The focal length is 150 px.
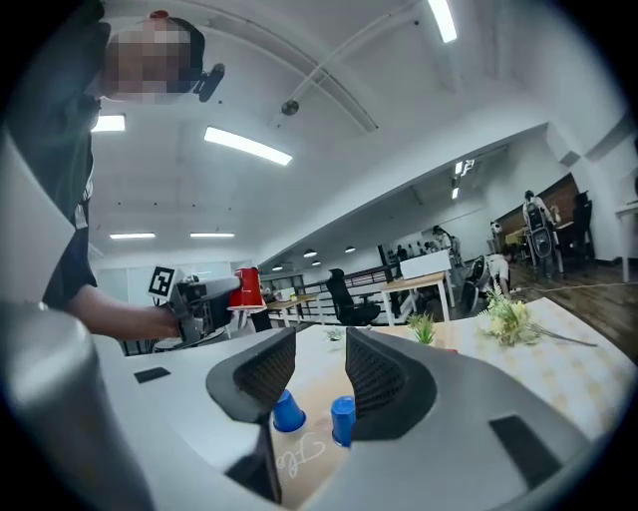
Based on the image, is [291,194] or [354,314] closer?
[354,314]

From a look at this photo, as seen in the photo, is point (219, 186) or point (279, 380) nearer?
point (279, 380)

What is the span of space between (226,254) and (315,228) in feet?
11.154

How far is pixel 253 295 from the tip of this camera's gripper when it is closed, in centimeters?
18.2

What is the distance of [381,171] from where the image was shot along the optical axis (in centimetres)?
229.5

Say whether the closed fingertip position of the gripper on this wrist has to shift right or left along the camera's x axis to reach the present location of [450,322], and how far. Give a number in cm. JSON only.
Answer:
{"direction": "right", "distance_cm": 52.0}

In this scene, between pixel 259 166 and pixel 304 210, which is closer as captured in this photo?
pixel 259 166

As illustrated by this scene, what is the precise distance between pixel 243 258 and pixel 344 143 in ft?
15.490

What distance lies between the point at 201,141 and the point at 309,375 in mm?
3413

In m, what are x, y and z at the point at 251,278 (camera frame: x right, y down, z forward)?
(-0.123, 0.045, 0.256)

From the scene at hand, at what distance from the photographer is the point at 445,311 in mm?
1293

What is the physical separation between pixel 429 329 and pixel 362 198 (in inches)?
101.72

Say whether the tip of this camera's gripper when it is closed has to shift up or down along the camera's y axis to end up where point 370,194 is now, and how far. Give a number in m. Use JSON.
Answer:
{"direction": "up", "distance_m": 1.099}

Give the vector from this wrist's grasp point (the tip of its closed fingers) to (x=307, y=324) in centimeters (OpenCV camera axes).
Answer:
(-29.2, 166.2, 334.2)

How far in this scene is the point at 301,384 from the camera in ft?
1.202

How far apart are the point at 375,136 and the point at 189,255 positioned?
5.707 metres

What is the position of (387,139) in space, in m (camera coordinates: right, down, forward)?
(1.189, -2.027, 2.150)

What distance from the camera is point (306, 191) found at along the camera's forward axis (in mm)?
3552

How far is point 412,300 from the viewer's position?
8.203 feet

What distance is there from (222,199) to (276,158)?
2.573m

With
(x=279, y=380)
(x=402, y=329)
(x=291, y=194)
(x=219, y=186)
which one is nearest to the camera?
(x=279, y=380)

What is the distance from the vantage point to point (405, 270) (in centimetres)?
188.5

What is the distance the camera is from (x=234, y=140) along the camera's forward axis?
1424 millimetres

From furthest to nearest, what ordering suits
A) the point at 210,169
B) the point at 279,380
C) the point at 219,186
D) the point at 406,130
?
the point at 219,186, the point at 210,169, the point at 406,130, the point at 279,380

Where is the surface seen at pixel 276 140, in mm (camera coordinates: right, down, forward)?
(-803, -2115, 2354)

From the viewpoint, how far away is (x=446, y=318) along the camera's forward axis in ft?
4.180

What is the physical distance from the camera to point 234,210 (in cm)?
414.2
